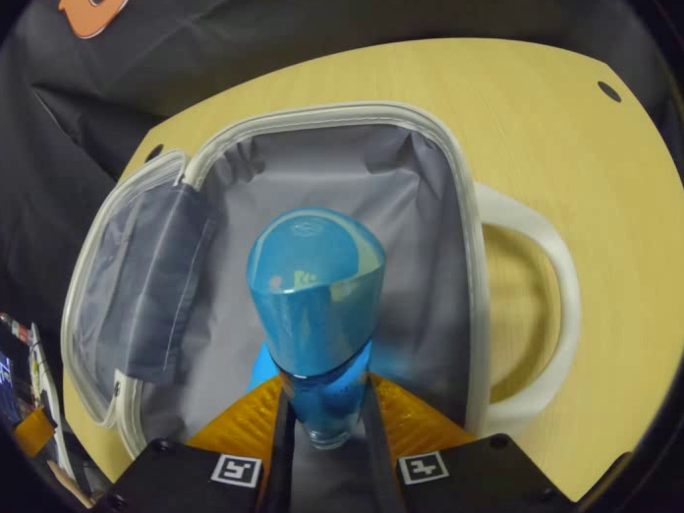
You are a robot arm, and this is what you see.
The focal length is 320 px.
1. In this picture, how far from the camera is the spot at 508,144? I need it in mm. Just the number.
290
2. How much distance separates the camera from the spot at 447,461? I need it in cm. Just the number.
6.6
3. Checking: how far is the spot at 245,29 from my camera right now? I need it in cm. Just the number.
46.1
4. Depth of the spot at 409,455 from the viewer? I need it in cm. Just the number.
7.6
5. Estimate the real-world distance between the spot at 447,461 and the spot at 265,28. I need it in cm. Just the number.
70.9
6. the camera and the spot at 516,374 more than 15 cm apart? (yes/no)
Yes.
